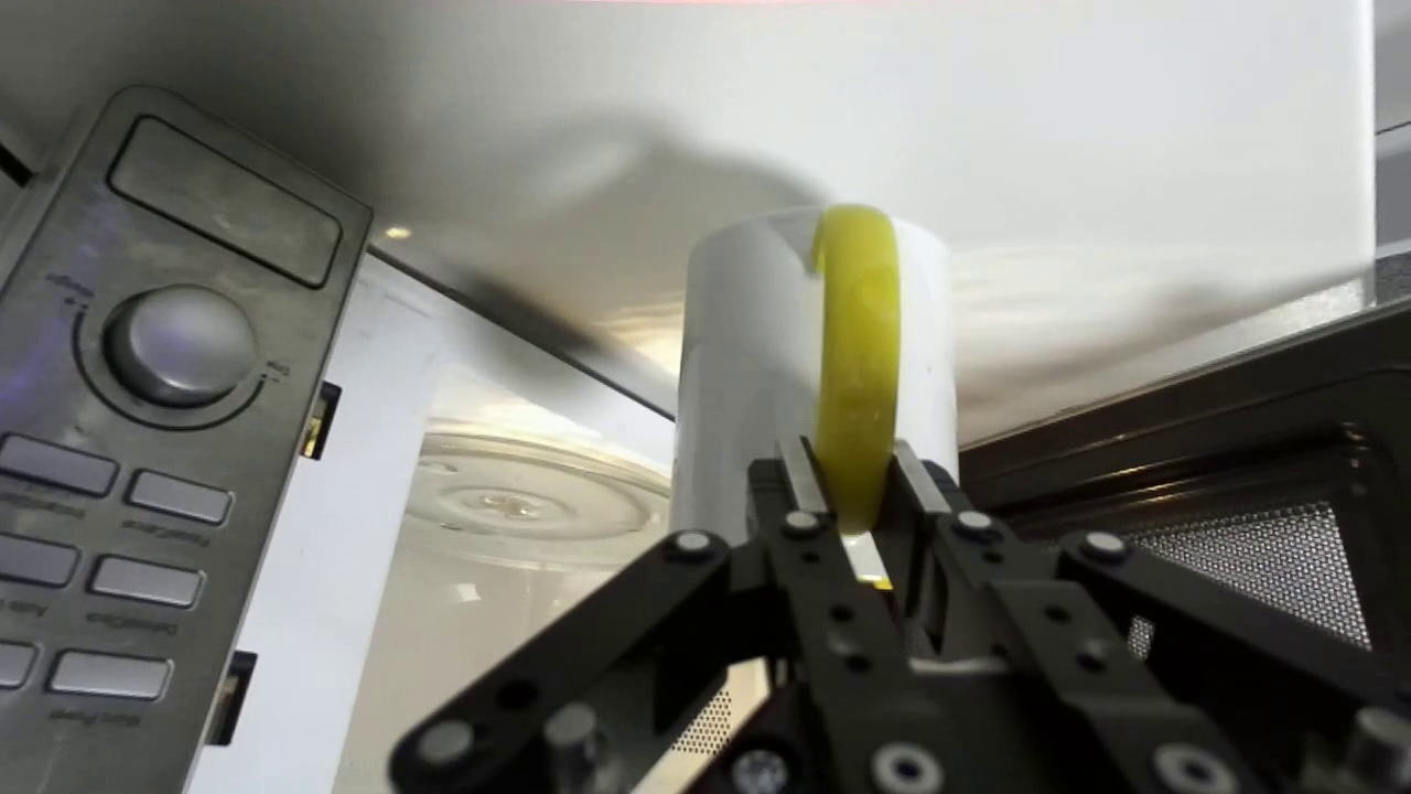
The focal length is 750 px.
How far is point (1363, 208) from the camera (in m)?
0.243
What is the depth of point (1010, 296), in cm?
30.2
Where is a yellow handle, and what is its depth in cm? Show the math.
Position in the image: (860, 343)
Edges: (856, 205), (858, 533)
Apparent size = √((858 − 856)² + (533 − 205)²) = 328 px
Physical size ≈ 7.2 cm
Distance from the camera = focal length × physical size / apparent size = 750 × 7.2 / 328 = 16.5 cm
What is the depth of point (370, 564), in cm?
26.4
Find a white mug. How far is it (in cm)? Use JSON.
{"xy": [751, 364], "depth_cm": 17.8}
